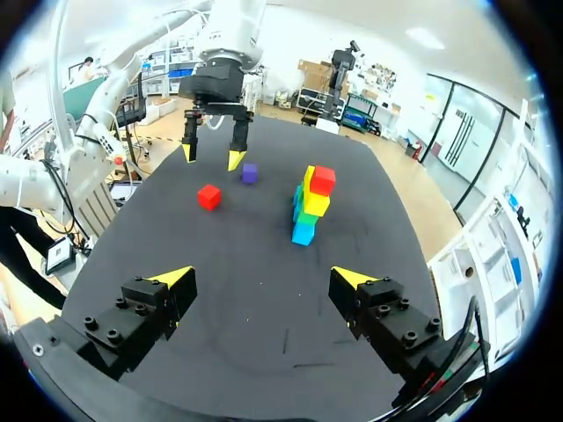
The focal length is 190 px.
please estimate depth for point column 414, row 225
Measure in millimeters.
1595

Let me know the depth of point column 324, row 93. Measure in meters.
3.199

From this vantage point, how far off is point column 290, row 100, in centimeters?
364.0

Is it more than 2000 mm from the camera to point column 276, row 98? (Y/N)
Y

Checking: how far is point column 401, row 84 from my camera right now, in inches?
119.1

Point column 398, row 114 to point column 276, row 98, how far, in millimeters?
3101

